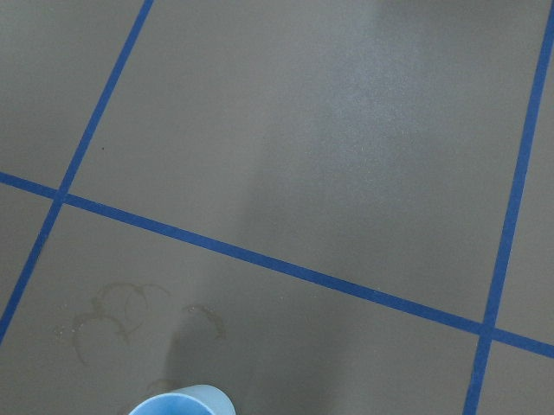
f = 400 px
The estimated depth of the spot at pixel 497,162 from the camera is 36 centimeters.
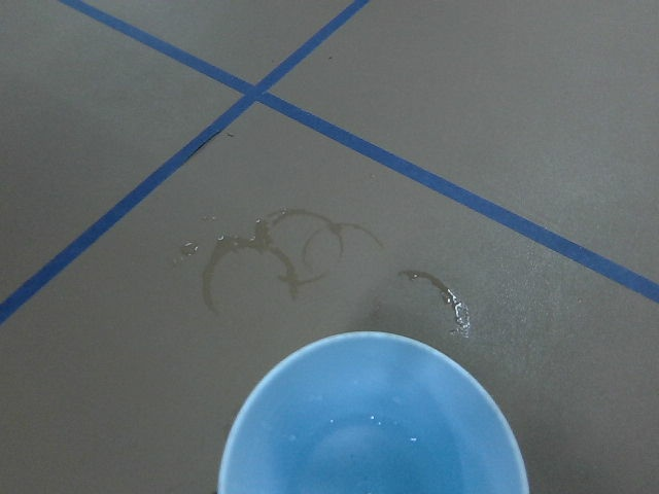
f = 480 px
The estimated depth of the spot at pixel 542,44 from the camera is 33 centimeters.
